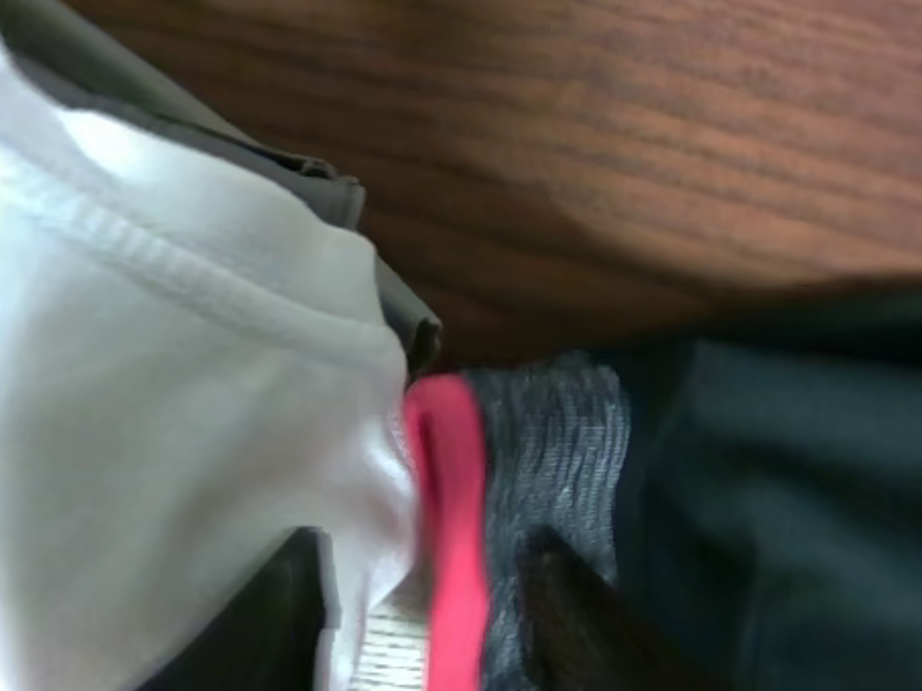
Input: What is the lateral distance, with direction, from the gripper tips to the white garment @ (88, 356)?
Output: 0.043 m to the left.
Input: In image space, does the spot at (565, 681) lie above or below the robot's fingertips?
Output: Below.
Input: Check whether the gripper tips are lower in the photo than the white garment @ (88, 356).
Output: Yes.
